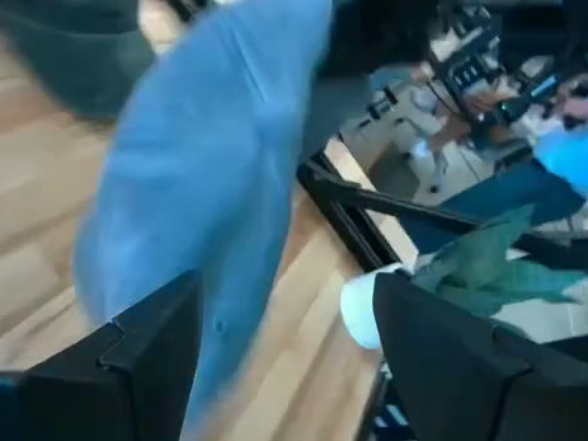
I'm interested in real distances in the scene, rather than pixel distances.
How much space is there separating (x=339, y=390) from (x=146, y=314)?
17.28 inches

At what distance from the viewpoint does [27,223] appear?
0.299 m

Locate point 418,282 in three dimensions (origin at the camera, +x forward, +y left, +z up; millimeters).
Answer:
(507, -148, -75)

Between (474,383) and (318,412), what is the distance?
406mm

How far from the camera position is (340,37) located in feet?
0.636

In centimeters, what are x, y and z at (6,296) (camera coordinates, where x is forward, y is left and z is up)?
(27.0, 20.1, -5.3)

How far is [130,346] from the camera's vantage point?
64 mm

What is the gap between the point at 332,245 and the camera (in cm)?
57.9

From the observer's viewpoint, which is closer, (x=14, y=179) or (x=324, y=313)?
(x=14, y=179)

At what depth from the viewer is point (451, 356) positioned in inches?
2.90

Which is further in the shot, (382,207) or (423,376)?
(382,207)

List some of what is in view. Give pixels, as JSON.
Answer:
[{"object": "hat", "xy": [220, 207]}]

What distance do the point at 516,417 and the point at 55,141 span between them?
15.09 inches

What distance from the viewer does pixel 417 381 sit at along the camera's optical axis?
0.086 m

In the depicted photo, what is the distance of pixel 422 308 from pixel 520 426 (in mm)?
28

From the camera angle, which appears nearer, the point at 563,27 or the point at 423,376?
the point at 423,376

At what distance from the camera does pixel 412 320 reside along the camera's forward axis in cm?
8.7

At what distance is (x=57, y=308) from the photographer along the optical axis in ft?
0.957
